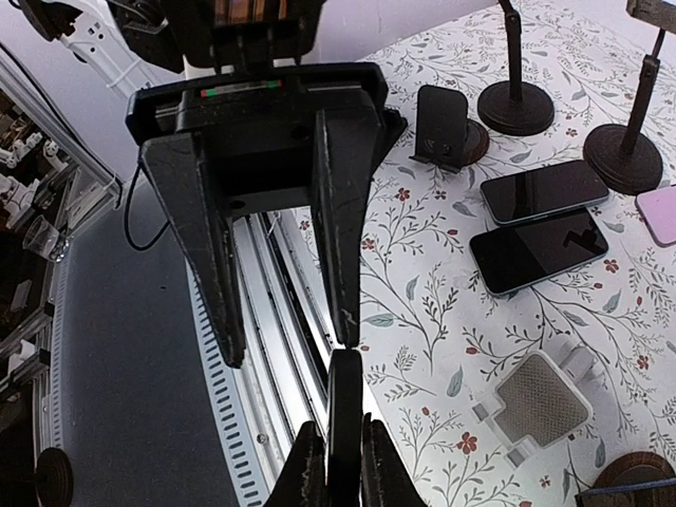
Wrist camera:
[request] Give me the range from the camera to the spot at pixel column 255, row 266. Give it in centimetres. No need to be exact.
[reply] 45
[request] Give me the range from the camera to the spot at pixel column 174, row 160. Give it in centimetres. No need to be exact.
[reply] 10
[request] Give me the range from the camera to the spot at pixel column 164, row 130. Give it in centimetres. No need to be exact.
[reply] 12
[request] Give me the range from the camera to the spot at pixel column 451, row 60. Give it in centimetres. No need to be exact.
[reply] 54
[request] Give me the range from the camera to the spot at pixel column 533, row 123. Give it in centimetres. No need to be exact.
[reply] 40
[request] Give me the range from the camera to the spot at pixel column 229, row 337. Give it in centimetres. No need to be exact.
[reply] 10
